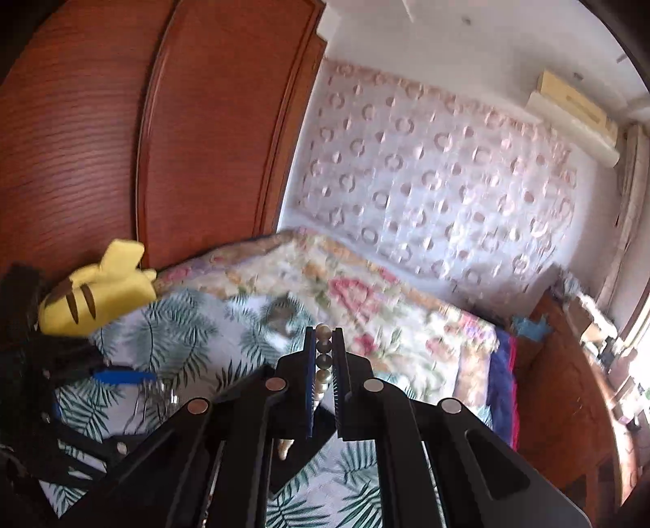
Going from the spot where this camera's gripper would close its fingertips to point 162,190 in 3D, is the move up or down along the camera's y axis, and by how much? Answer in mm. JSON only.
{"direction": "up", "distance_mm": 345}

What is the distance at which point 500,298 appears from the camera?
164.0 cm

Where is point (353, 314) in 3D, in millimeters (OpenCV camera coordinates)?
(118, 163, 997)

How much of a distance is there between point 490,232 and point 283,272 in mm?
1540

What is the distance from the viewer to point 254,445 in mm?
56

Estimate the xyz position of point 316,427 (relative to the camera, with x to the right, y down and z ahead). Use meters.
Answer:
(-0.009, 0.186, 0.263)

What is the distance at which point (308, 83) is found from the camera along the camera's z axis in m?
1.673

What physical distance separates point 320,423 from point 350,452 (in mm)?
71

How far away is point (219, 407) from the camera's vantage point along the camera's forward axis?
72mm

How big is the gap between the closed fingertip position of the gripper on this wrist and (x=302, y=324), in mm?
684

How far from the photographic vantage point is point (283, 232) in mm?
1424

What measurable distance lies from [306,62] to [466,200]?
56.13 inches

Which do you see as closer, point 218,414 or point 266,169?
point 218,414

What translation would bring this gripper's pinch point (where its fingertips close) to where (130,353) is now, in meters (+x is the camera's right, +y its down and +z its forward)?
(-0.308, 0.089, 0.164)

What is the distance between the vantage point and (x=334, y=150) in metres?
1.948

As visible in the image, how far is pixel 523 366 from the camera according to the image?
1.220m

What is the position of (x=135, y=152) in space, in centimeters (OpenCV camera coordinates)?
(-63.5, -41.1, 58.7)

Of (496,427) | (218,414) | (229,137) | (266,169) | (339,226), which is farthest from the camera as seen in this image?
(339,226)

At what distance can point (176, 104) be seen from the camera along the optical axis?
59.7 centimetres

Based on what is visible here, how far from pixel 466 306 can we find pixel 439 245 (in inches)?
22.13

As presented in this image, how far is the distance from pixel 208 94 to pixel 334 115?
143.5 centimetres

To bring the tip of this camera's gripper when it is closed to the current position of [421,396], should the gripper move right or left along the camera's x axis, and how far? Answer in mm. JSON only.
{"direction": "right", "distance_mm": 316}

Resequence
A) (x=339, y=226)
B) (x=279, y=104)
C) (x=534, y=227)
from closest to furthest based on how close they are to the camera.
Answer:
(x=279, y=104) → (x=534, y=227) → (x=339, y=226)

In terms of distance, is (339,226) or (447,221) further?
(339,226)

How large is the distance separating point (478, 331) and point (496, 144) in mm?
1338

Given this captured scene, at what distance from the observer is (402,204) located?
6.071 ft

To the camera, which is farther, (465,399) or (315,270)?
(315,270)
